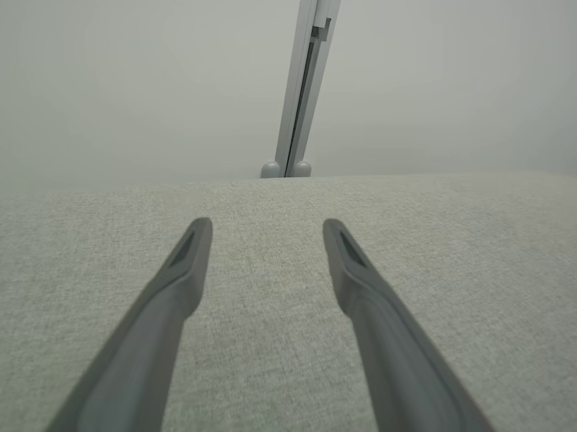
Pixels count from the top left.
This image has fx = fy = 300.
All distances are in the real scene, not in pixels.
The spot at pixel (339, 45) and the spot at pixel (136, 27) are 326 millimeters apart.
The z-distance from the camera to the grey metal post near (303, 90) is 548 millimeters.
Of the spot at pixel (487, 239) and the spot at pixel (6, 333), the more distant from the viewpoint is the spot at pixel (487, 239).
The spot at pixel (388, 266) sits 201 millimeters from the camera.
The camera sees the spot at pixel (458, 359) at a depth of 151 millimeters.
